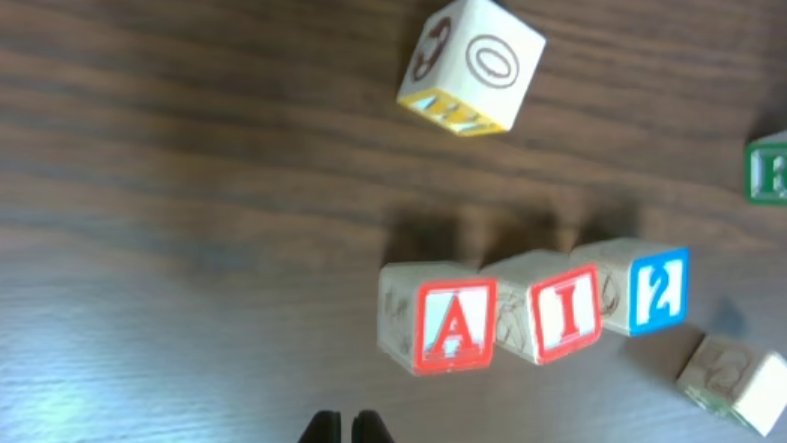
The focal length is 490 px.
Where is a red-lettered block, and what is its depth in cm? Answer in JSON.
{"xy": [437, 299], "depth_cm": 15.3}
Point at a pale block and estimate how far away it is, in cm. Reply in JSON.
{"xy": [645, 268], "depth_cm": 17.9}
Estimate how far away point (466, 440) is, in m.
0.20
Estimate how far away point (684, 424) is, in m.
0.25
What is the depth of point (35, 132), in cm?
13.7
